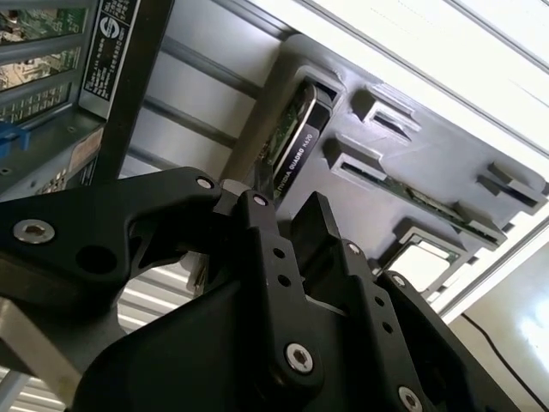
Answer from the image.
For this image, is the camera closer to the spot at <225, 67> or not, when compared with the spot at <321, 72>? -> No
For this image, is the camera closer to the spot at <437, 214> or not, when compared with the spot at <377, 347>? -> No
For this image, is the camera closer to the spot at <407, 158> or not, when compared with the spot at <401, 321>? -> No
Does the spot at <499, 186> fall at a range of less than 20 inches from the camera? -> Yes
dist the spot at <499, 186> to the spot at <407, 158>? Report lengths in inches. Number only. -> 2.5
